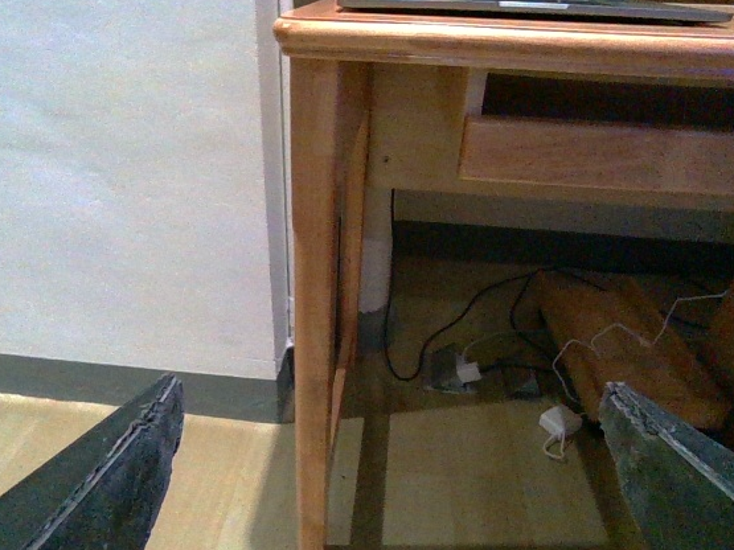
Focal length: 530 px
Prompt: Estimate the distance between the camera and the desk leg at <319, 306>. In centimeters, please. Round it. Reply in plain English.
Response: I'd estimate 51 centimetres.

Prompt: How far from the camera would you say the spot at <262, 115> is? In centimeters, please. Round it. Reply in plain English.
Response: The camera is 70 centimetres from the spot at <262, 115>.

Prompt: Give me the depth of the spot at <201, 436>. In centimeters, please. Round it. Reply in plain English.
Response: About 96 centimetres.

Prompt: quick q: the wall at <94, 163> farther from cam than the spot at <534, 172>?
Response: Yes.

Prompt: Check which of the white adapter at <557, 425> and the spot at <95, 454> is farther from the camera. Reply in plain English.
Response: Farther: the white adapter at <557, 425>

